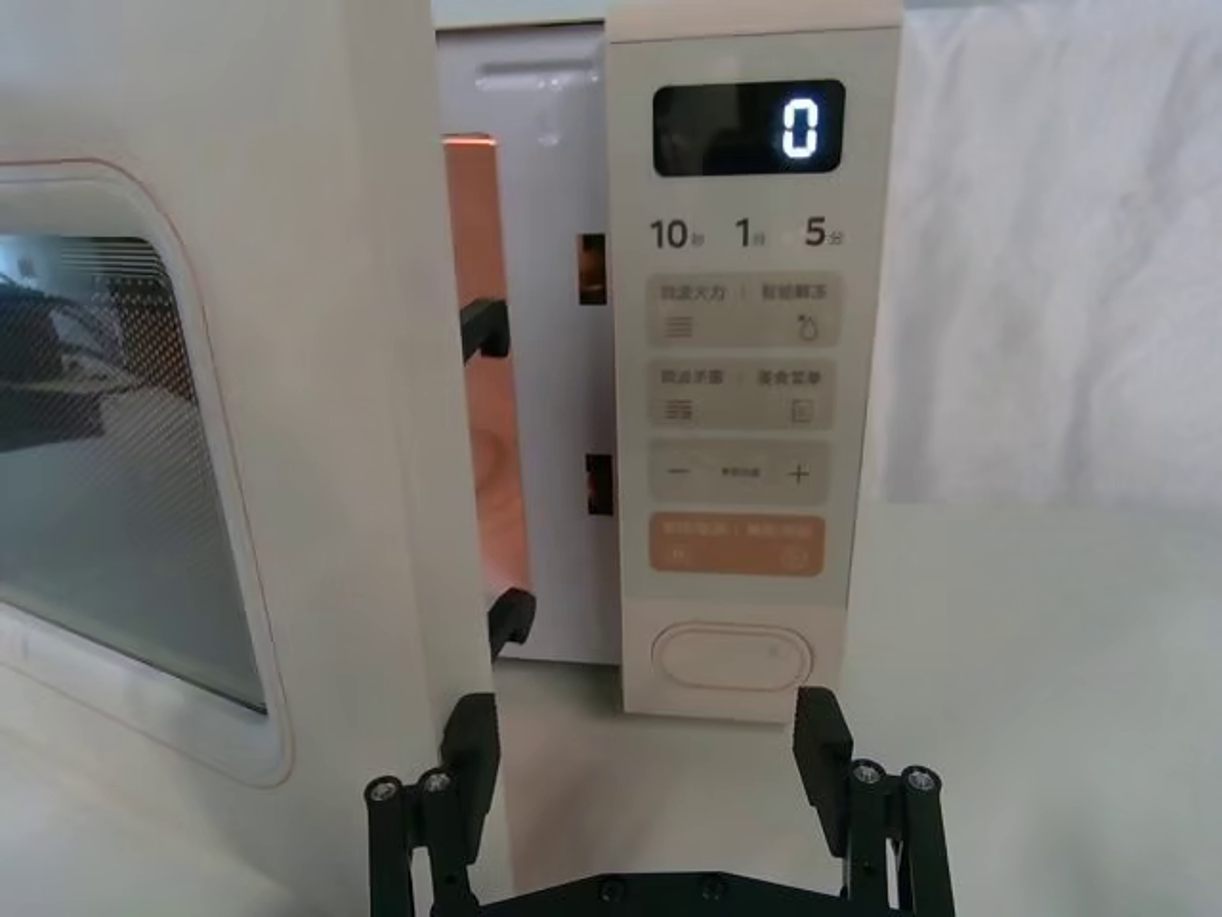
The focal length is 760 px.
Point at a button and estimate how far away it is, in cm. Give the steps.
Location: (734, 658)
Edge pixels: (652, 657), (812, 657)
Apparent size = 812 - 652 = 160 px
Actual size ~ 5.8 cm
Distance = focal length * actual size / apparent size = 760 * 5.8 / 160 = 27.6 cm
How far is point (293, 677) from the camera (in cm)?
17.8
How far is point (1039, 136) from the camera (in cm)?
49.9
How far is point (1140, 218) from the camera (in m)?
0.505
